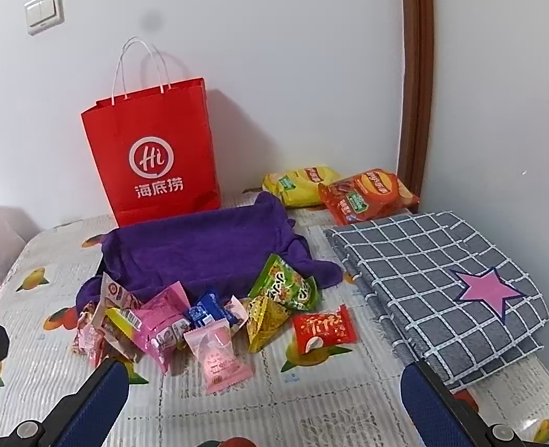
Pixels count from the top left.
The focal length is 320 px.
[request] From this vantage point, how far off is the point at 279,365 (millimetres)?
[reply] Its depth is about 340 millimetres.
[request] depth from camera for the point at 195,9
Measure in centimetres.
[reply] I'd say 53.4 centimetres.
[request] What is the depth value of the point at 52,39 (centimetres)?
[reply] That's 48.2 centimetres.
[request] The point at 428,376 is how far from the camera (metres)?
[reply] About 0.088 metres.
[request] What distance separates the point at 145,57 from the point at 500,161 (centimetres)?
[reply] About 72.2 centimetres, straight-line.
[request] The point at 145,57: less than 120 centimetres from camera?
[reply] Yes
